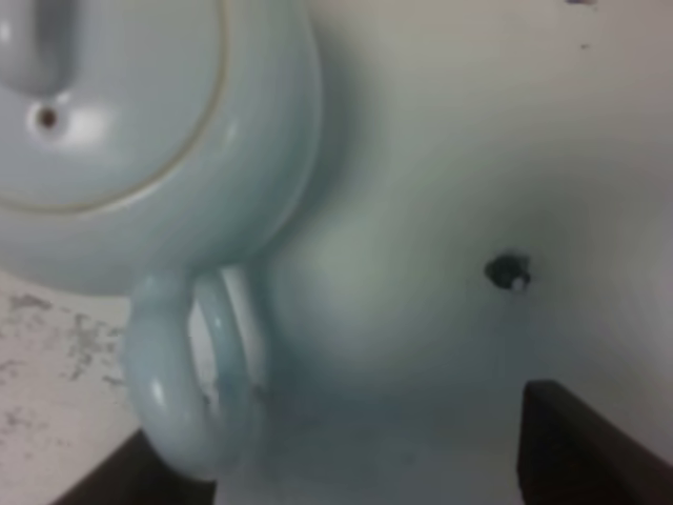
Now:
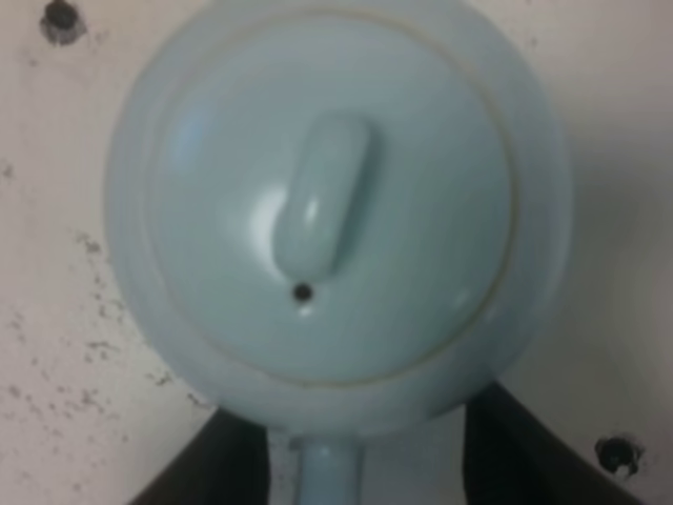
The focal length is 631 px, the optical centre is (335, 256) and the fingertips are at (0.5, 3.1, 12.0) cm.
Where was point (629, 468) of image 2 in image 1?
[522, 279]
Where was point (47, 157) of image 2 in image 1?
out of view
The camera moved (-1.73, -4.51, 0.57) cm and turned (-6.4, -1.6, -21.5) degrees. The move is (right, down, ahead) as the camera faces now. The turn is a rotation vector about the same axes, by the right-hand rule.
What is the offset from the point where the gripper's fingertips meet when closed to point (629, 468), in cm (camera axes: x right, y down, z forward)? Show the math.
Match in image 1: (522, 279)
Lens distortion: small
Without the rotation = (522, 279) rotated by (6.4, 1.6, 21.5) degrees = (532, 281)
Parallax in y = 281 - 468 = -187 px
Pixels from centre = 281 - 256 = 25 px
Depth = (focal length × move down - pixels from centre × move ahead) / parallax = (631 × (-4.51) - 25 × 0.57) / (-187) = (-2845.81 - 14.25) / (-187) = -2860.06 / (-187) = 15.3 cm
Right of the camera = (x - centre x) × depth / focal length = (629 - 335) × 15.3 / 631 = 7.1 cm
Down from the camera = (y - centre y) × depth / focal length = (468 - 256) × 15.3 / 631 = 5.1 cm
From the fingertips = (right, down, depth) - fingertips = (7.1, 5.1, 15.3) - (0.5, 3.1, 12.0) = (6.6, 2.0, 3.3) cm
Between the fingers? no
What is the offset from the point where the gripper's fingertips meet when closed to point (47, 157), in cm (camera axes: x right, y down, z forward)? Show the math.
Match in image 1: out of view, so can't triangulate
Estimated depth ≈ 15.5 cm
Right of the camera = (x - centre x) × depth / focal length = (47 - 335) × 15.5 / 631 = -7.1 cm
Down from the camera = (y - centre y) × depth / focal length = (157 - 256) × 15.5 / 631 = -2.4 cm
From the fingertips = (right, down, depth) - fingertips = (-7.1, -2.4, 15.5) - (0.5, 3.1, 12.0) = (-7.6, -5.5, 3.5) cm
Between the fingers? no
